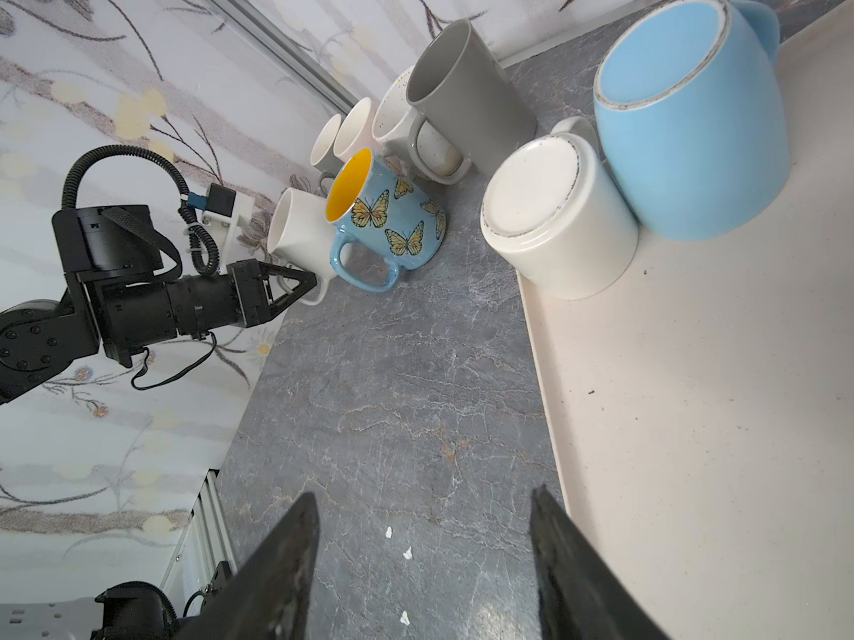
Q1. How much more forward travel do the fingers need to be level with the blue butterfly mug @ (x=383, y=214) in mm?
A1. 309 mm

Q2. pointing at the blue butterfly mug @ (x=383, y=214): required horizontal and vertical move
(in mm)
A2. 38 mm left, 5 mm up

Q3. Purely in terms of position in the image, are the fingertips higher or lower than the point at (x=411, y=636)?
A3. higher

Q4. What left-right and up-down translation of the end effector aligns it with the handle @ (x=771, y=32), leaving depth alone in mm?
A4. 177 mm right, 124 mm up

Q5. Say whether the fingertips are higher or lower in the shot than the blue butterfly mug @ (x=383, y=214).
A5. lower

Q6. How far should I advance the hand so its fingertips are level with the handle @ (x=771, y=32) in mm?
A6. 160 mm

